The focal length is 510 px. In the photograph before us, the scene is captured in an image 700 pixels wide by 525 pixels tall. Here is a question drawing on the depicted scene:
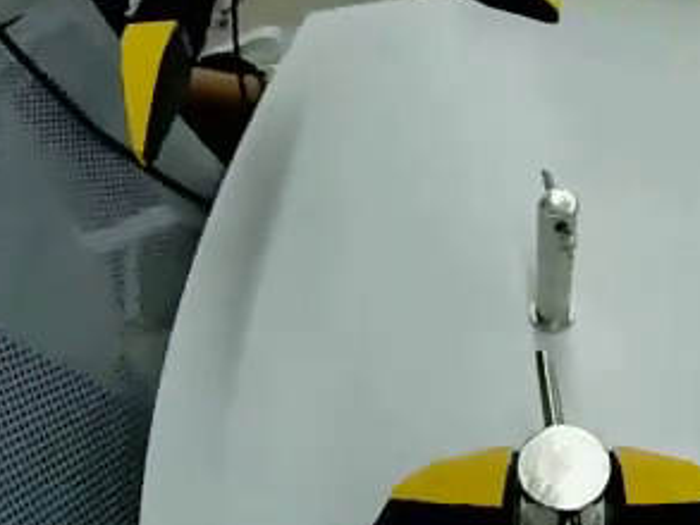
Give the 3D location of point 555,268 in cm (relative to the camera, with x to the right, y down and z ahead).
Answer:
(6.9, 0.2, 16.2)

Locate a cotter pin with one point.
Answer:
(545, 383)

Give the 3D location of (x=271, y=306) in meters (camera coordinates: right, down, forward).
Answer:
(-0.038, 0.021, 0.239)

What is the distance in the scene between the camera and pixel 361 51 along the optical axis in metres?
0.406

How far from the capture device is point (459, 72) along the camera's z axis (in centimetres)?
34.3

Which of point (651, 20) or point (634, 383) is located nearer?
point (634, 383)

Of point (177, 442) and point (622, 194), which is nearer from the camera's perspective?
point (177, 442)

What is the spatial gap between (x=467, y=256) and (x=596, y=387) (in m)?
0.085

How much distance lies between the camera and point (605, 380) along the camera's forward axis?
167mm

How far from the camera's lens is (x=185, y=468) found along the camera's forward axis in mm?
194

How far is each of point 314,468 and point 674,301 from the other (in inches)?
6.32

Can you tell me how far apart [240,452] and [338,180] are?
0.160 metres

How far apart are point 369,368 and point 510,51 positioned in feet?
0.911

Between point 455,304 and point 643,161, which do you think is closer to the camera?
point 455,304

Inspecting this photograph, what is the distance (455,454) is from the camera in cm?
16.8

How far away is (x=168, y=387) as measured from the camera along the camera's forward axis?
224 mm

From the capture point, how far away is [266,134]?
0.346m

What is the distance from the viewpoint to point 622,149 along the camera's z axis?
249 millimetres
